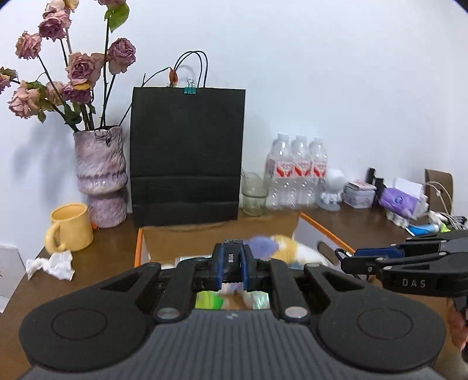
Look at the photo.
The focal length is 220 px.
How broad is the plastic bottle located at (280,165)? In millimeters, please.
80 mm
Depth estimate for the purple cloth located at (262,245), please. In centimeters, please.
32.5 cm
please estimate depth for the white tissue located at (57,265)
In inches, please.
11.7 in
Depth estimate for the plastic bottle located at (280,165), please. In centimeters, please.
60.0 cm
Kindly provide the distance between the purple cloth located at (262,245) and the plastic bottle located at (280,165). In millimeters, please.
330 mm
